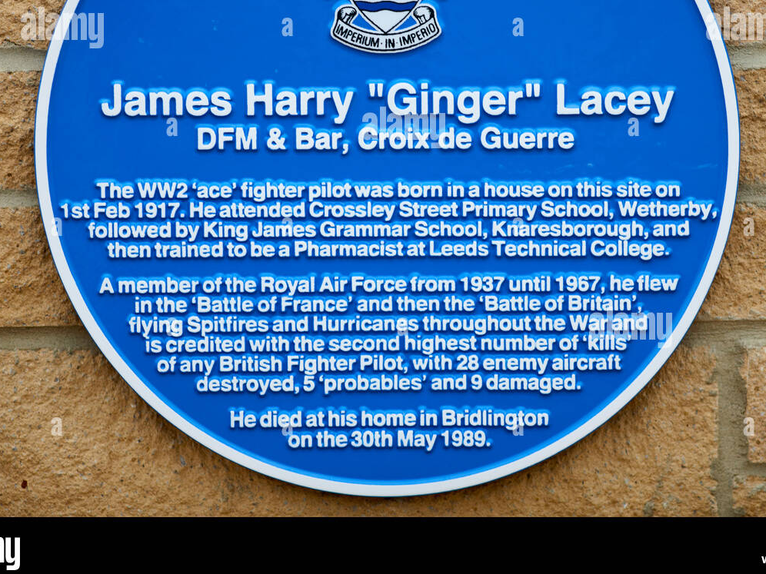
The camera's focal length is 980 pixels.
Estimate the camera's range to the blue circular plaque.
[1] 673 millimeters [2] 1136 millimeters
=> [1] 673 millimeters
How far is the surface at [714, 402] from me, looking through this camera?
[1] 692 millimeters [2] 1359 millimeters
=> [1] 692 millimeters
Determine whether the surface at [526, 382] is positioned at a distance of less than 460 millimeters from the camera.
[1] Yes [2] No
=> [2] No
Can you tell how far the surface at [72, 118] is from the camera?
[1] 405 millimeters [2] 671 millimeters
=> [2] 671 millimeters
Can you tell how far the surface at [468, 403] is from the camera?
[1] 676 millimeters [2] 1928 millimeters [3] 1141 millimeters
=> [1] 676 millimeters
